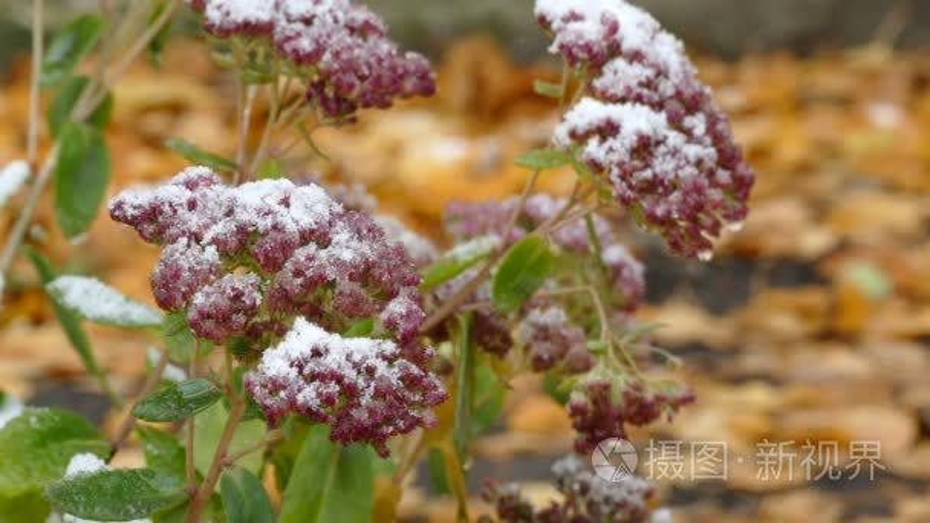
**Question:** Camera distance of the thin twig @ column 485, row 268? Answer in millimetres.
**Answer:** It's 755 mm away.

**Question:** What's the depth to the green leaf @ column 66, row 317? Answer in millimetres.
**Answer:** 891 mm or so.

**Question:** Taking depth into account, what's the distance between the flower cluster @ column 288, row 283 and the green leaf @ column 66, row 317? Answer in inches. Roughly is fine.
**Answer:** They're about 11 in apart.

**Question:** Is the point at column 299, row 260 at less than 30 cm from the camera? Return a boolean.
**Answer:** false

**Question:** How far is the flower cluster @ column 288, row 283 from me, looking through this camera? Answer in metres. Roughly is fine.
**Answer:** The camera is 0.62 m from the flower cluster @ column 288, row 283.

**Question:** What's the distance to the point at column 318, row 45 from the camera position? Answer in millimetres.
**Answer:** It's roughly 711 mm from the lens.

